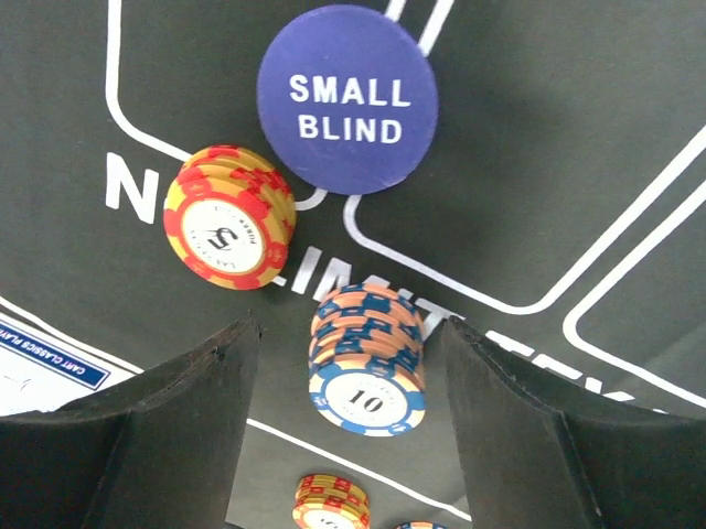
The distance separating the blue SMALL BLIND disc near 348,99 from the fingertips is 0.07 metres.
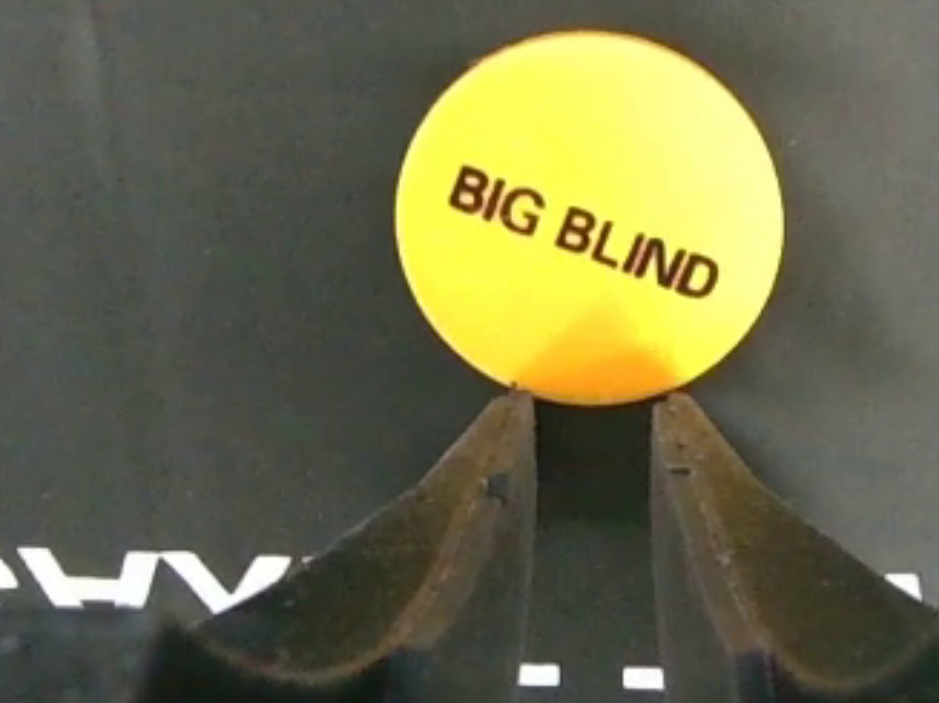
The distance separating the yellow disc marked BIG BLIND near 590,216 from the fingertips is 0.03 metres.
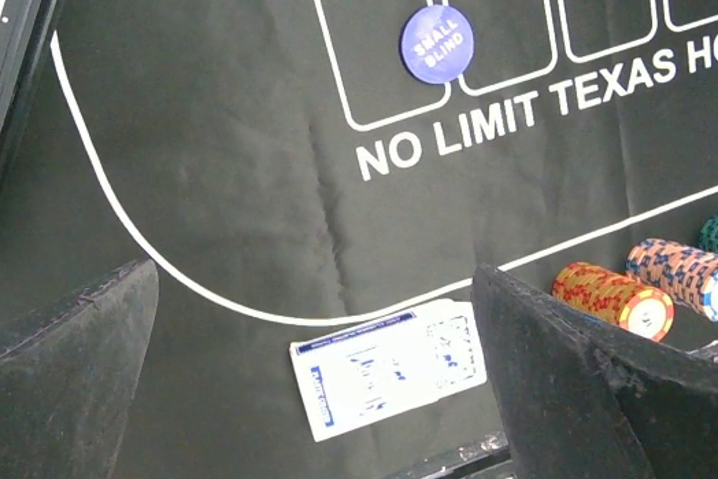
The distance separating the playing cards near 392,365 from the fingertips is 0.24 metres.
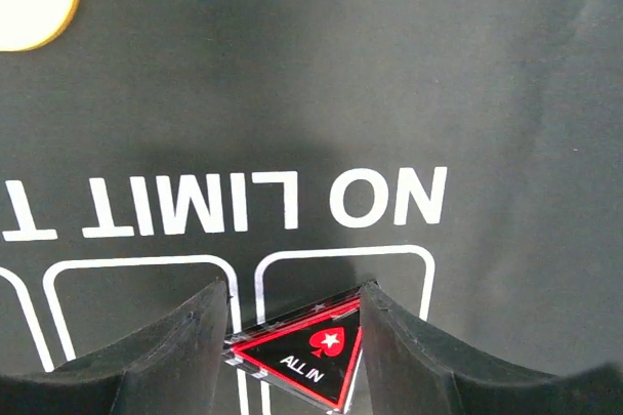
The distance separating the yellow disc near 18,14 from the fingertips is 0.12 metres.
